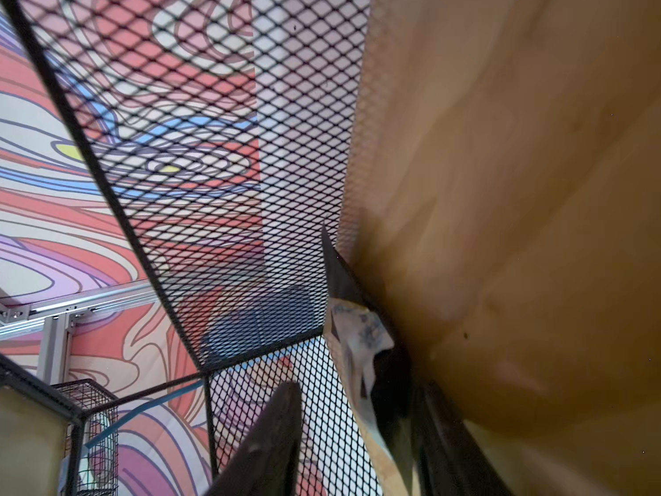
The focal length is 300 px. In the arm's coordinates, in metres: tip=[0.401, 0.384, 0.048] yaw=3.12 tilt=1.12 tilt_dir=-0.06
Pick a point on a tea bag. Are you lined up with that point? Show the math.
Tea bag: at (358, 346)
Going straight down, the gripper lands at: (369, 400)
Gap right in the picture ≈ -0.008 m
Gap up in the picture ≈ 0.013 m
Picture right, in the arm's axes = (cos(yaw), sin(yaw)) = (cos(3.12), sin(3.12)) = (-1.000, 0.022)
Picture up, in the arm's axes = (-sin(yaw), cos(yaw)) = (-0.022, -1.000)
Move = gap right × picture right + gap up × picture up = -0.008 × (-1.000, 0.022) + 0.013 × (-0.022, -1.000) = (0.008, -0.013) m
Goal = tip + move = (0.401, 0.384) + (0.008, -0.013) = (0.409, 0.371) m
Length of the move = √(0.008² + (-0.013)²) = 0.015 m
Lined up (within 0.02 m)? 0.015 < 0.02, so yes
